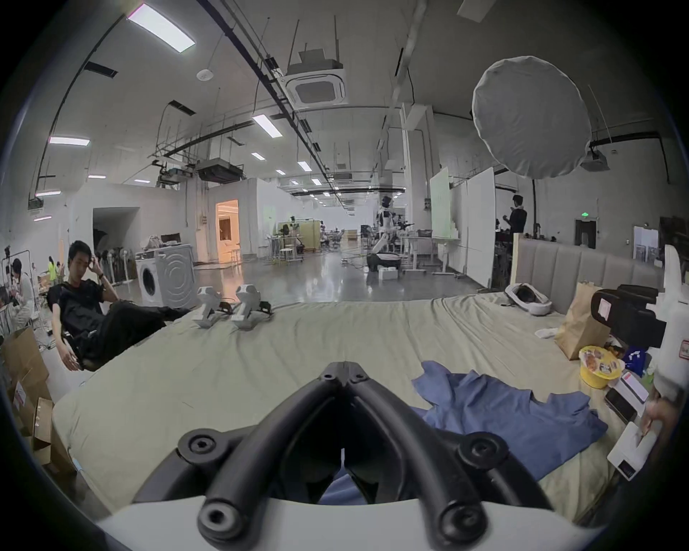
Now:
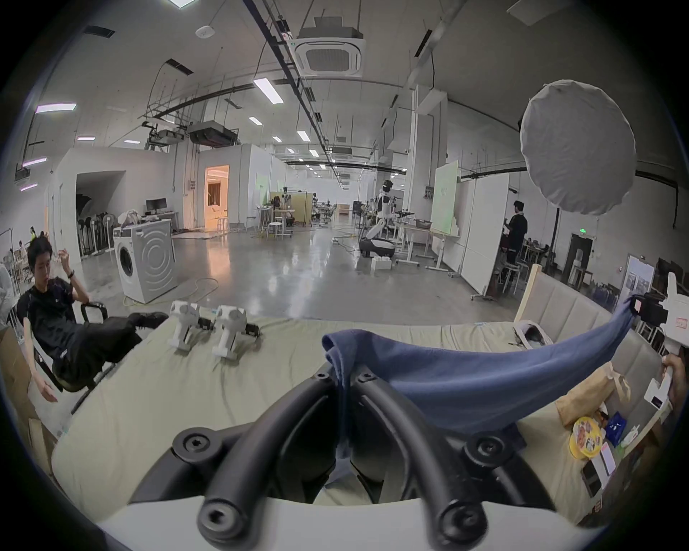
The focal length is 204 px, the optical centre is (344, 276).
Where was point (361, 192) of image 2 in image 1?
[367, 216]
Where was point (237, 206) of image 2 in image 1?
[248, 238]
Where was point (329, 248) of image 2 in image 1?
[340, 268]
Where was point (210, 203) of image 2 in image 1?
[222, 238]
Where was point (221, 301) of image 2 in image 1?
hidden
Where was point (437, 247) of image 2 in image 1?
[441, 254]
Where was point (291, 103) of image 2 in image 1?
[289, 136]
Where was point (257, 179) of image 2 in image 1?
[265, 211]
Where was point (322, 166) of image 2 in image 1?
[326, 194]
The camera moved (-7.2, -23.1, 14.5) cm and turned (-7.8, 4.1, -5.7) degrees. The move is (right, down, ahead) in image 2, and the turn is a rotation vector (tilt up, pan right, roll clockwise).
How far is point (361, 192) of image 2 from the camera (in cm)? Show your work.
In image 1: (367, 216)
Lens distortion: small
Without the rotation = (367, 216) rotated by (7.8, -4.1, 5.7) degrees = (361, 187)
Parallax in y = 187 - 192 = -5 px, too small to triangulate
Estimated depth: about 646.2 cm
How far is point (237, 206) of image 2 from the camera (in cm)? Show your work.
In image 1: (248, 238)
Lens distortion: too large to triangulate
Estimated depth: about 576.8 cm
